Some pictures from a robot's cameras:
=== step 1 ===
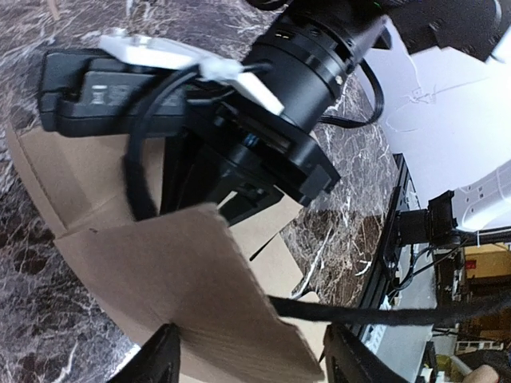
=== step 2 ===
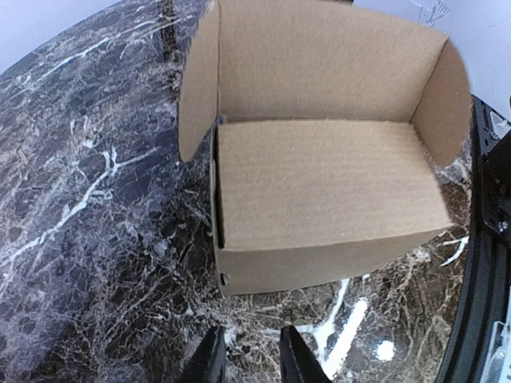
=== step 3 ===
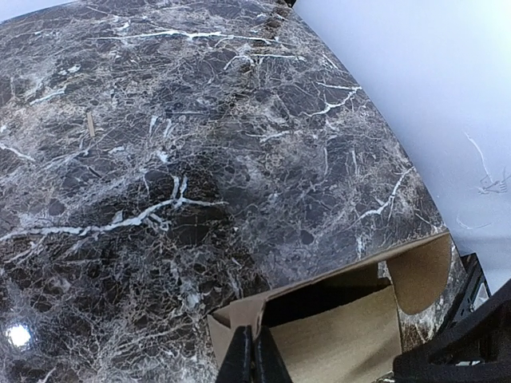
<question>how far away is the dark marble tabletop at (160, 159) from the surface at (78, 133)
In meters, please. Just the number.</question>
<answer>0.091</answer>
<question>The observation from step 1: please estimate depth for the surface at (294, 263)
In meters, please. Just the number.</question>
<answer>0.258</answer>
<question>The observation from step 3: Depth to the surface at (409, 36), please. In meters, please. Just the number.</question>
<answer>0.397</answer>
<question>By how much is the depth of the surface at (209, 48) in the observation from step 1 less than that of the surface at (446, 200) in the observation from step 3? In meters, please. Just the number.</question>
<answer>0.220</answer>
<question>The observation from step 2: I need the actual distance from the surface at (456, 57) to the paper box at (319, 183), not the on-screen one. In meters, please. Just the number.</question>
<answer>0.091</answer>
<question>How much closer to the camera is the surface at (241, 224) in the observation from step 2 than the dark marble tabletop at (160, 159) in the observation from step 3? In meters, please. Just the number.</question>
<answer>0.160</answer>
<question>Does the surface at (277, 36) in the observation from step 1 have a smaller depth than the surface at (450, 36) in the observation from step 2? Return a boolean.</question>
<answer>true</answer>
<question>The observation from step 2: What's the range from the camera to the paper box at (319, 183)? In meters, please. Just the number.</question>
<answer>0.106</answer>
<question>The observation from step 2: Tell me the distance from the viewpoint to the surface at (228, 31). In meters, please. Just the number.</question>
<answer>0.092</answer>
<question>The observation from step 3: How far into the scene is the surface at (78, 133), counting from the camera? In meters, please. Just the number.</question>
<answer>0.233</answer>
